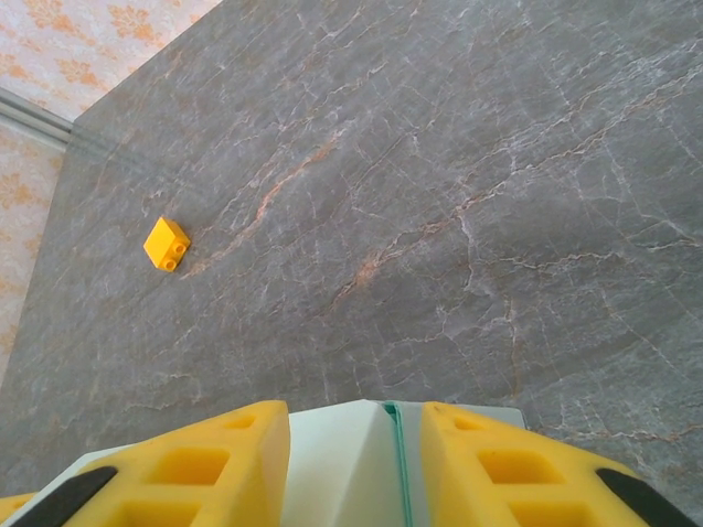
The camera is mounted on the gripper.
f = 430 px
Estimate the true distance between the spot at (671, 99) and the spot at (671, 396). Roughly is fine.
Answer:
5 in
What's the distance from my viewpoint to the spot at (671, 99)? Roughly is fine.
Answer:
7 in
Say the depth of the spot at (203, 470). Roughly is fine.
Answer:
3 in
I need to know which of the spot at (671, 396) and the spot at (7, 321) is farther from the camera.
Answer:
The spot at (7, 321)
